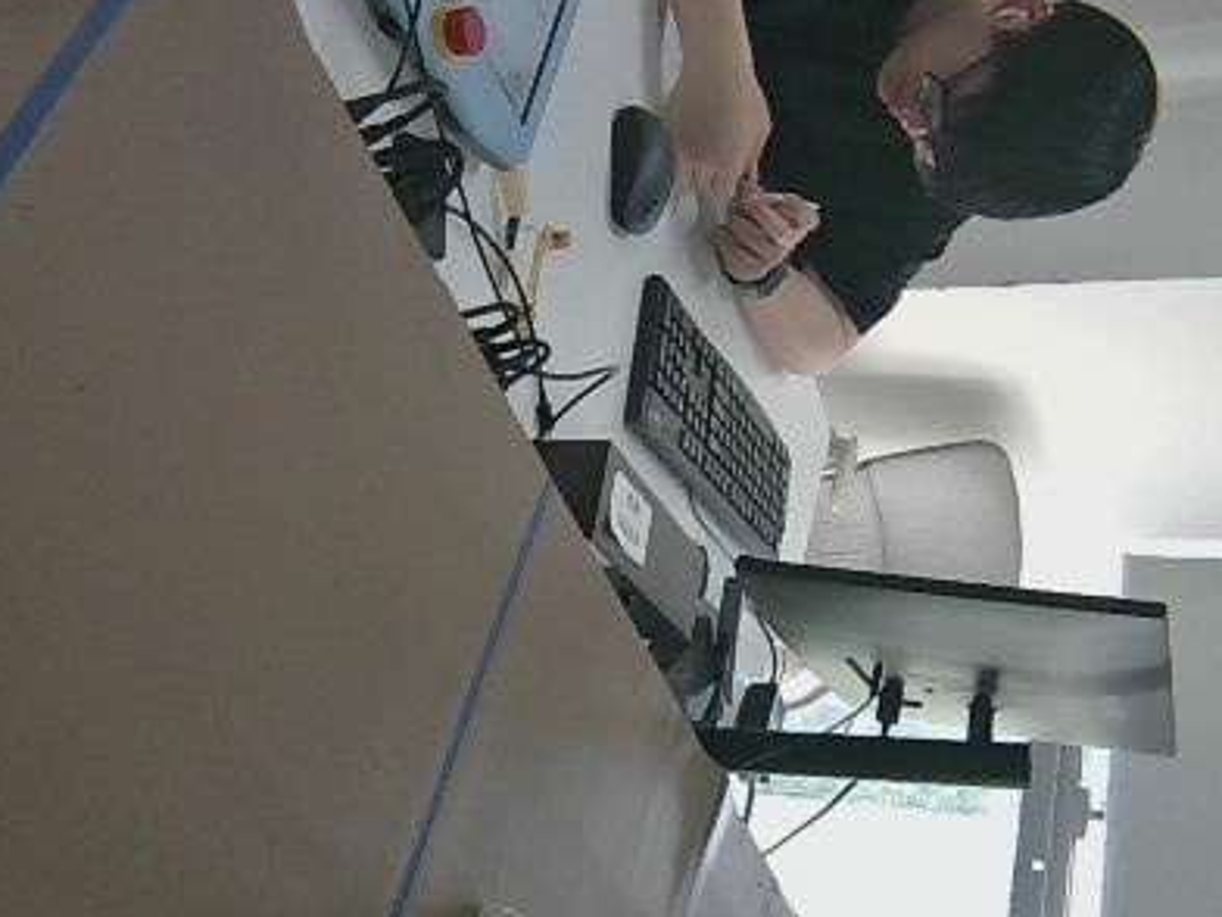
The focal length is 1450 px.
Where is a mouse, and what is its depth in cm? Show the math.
Location: (643, 151)
Edge pixels: (642, 107), (642, 232)
Size in pixels = 232 - 107 = 125 px
True size: about 10.2 cm
Depth = focal length * true size / size in pixels = 1450 * 10.2 / 125 = 118.3 cm
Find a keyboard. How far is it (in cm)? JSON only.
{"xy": [690, 407], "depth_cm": 135.1}
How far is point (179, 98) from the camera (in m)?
0.566
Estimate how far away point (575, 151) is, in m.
1.139
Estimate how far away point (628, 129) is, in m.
1.204
